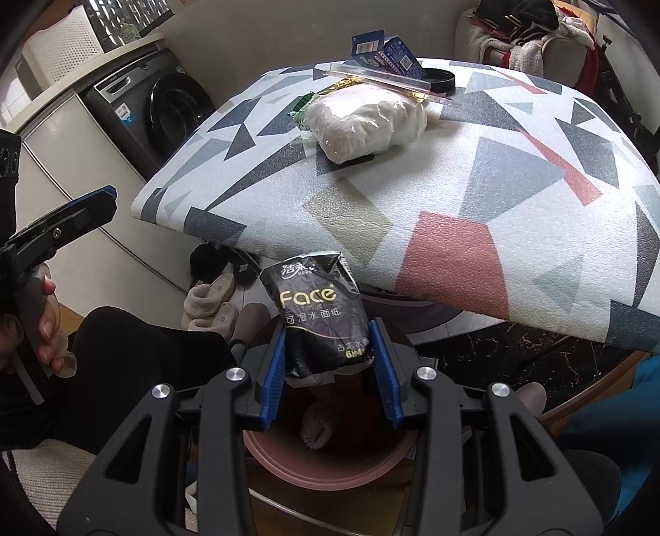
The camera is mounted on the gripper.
Query: I'd like to know how much farther point (x=347, y=408) is than the black tissue pack at (x=318, y=318) from where the camera is.
Result: 32.0 cm
Query: Need depth of the washing machine at (x=153, y=103) from the camera.
Result: 60.8 cm
Query: Which is more close to camera, point (x=343, y=433) or point (x=235, y=198)?
Result: point (x=235, y=198)
Query: How far are the washing machine at (x=153, y=103) and the pink trash bin at (x=330, y=466) from each other?
Result: 112.3 cm
Query: Estimate depth: the pink trash bin at (x=330, y=466).
Result: 26.9 cm
